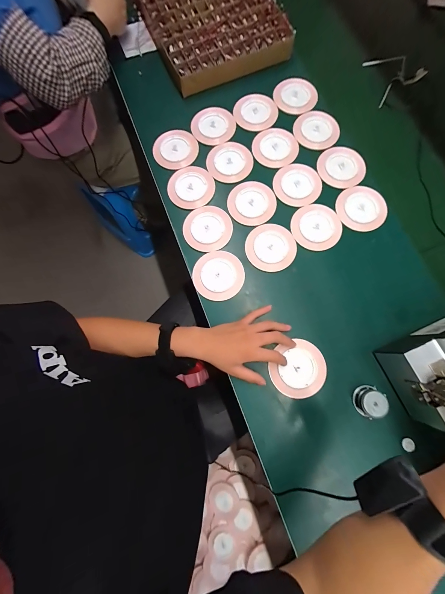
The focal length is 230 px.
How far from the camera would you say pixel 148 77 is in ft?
1.92

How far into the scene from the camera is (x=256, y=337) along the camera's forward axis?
1.322 feet

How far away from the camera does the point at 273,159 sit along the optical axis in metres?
0.52

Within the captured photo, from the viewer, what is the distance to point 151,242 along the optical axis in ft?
3.99

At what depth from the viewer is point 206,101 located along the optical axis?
1.820 feet

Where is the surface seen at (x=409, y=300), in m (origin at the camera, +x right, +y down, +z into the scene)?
(0.353, 0.007, 0.441)

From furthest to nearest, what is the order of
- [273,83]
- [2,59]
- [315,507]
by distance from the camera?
[273,83] → [2,59] → [315,507]

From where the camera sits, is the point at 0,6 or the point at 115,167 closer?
the point at 0,6

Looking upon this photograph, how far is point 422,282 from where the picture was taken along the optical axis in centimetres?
44.6

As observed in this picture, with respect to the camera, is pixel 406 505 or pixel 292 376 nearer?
pixel 406 505

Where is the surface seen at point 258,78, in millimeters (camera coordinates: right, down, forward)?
(86, -524, 561)

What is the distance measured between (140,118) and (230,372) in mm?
619

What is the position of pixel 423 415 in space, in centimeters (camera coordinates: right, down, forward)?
(31.7, 18.7, 36.9)

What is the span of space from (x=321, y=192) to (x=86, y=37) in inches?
23.22

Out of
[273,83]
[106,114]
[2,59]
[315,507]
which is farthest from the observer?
[106,114]

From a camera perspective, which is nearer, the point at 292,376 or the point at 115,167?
the point at 292,376

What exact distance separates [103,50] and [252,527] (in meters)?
1.31

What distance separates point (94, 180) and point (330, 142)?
0.71 meters

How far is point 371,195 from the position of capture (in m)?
0.49

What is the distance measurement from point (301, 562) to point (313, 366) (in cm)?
25.0

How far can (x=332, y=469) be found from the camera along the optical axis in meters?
0.44

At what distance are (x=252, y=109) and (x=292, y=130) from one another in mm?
105

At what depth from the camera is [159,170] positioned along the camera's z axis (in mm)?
526
